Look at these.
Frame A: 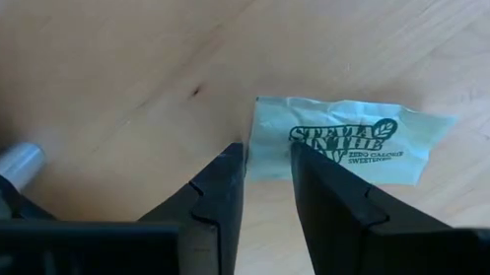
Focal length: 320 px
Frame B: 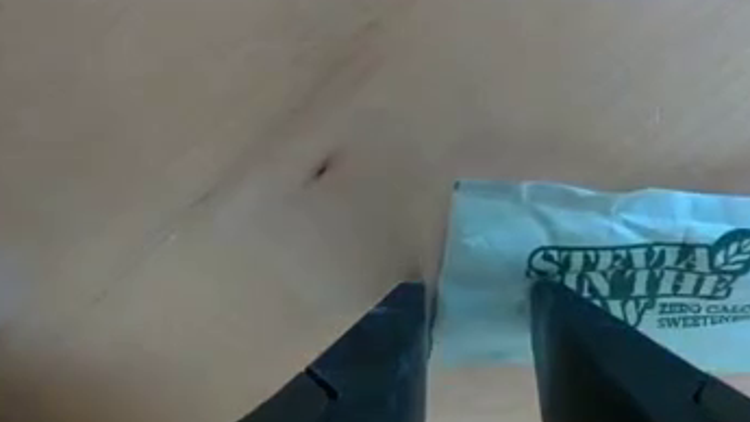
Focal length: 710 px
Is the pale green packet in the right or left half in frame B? right
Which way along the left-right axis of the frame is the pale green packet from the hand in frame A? right
